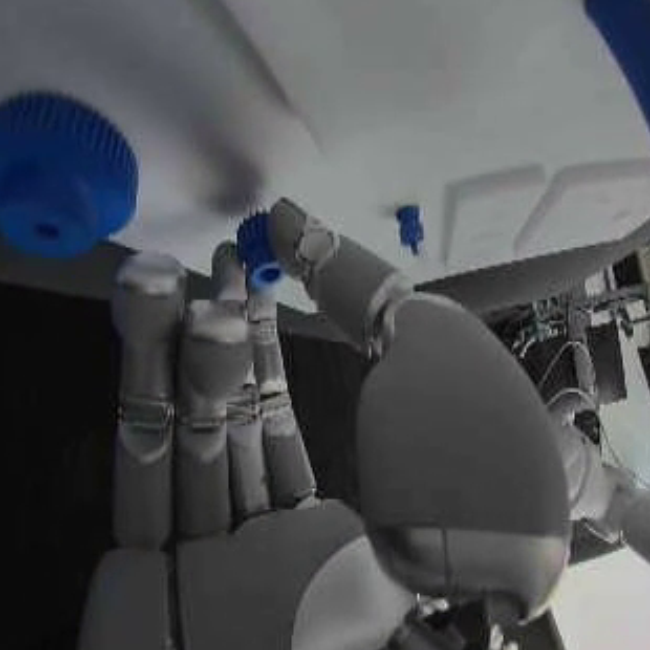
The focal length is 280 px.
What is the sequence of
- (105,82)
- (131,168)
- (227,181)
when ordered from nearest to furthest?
(105,82)
(131,168)
(227,181)

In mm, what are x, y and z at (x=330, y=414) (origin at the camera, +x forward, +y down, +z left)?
(1525, 390, -30)

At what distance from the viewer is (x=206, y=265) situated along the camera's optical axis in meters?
0.172

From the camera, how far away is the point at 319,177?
0.384 ft

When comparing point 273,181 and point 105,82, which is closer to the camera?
point 105,82

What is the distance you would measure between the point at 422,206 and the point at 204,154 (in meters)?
0.115

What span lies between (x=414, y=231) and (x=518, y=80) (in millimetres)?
84

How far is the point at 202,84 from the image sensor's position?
2.57 inches

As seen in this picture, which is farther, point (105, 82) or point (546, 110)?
point (546, 110)

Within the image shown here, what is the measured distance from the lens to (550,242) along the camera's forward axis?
207 mm

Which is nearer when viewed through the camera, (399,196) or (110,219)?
(110,219)

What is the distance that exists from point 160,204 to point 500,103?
0.138 meters

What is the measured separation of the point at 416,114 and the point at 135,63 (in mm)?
86

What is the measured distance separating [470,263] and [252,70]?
0.231 meters

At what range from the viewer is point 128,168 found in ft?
0.244

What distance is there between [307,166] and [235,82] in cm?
4.5

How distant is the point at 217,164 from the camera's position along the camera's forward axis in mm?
97

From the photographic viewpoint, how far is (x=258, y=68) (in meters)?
0.065

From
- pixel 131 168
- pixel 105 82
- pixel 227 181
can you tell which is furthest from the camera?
pixel 227 181

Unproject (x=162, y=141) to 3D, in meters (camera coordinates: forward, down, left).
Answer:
(0.079, -0.050, 0.054)

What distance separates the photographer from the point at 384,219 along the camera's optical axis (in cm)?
16.0

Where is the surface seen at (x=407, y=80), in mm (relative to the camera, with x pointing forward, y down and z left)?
(70, -57, -24)

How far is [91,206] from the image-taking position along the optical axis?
6.9cm
